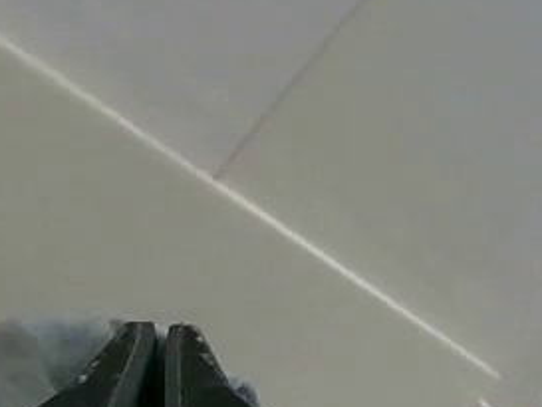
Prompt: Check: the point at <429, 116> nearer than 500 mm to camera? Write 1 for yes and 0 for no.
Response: 0

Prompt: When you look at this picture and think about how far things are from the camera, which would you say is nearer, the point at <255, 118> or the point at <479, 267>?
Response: The point at <255, 118>

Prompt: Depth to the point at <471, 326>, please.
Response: 870 mm

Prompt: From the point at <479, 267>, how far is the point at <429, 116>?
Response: 203 mm

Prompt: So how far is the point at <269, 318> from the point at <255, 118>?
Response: 211 mm

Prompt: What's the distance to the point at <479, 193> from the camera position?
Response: 778 mm

